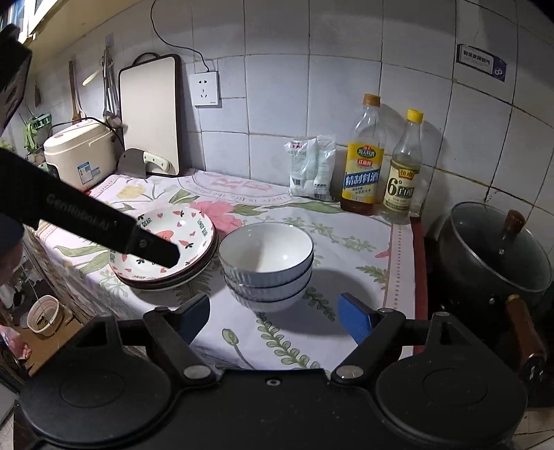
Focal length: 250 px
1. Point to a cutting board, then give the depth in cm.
column 150, row 110, 63.8 centimetres
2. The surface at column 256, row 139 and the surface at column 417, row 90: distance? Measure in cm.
40.4
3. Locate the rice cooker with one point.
column 80, row 155
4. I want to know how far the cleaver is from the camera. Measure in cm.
71.5
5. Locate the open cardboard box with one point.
not visible
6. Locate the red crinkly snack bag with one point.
red crinkly snack bag not visible
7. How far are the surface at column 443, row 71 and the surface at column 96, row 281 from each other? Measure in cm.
79.5
